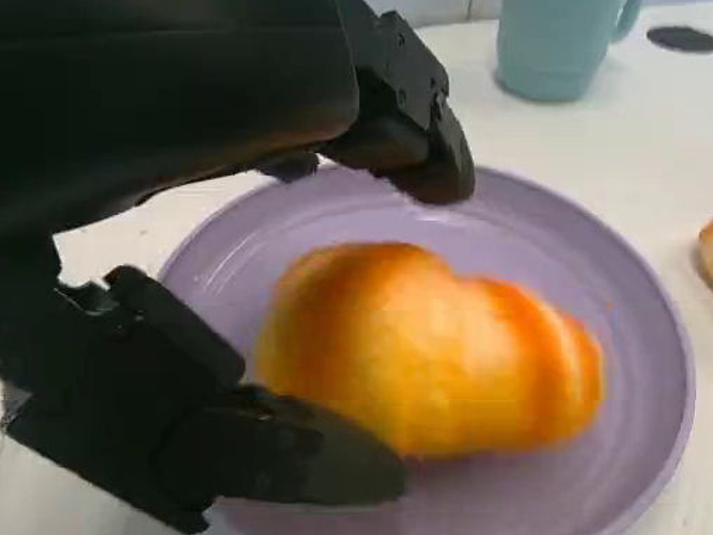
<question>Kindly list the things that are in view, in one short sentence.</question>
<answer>In view are a black gripper, a purple plate, a golden-orange bread-like item, a light blue-green cup, a dark oval patch, and part of another orange-brown item on a whitish surface.</answer>
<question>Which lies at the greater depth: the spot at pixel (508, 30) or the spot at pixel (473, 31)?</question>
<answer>The spot at pixel (473, 31).</answer>
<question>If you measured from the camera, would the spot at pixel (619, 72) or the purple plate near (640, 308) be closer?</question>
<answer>The purple plate near (640, 308).</answer>
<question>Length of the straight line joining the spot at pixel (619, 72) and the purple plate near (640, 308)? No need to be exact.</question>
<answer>0.23 m.</answer>
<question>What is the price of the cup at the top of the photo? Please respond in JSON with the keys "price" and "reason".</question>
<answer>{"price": null, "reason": "The price of the cup cannot be determined from the photo."}</answer>
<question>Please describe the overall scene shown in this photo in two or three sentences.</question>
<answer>A black robotic gripper reaches in from the left over a purple plate holding a golden-orange item that looks like a bread roll. The plate rests on a whitish surface, with a light blue-green cup standing behind it. Part of another orange-brown item is visible at the right edge.</answer>
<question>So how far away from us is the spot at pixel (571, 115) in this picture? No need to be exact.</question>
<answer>0.33 m.</answer>
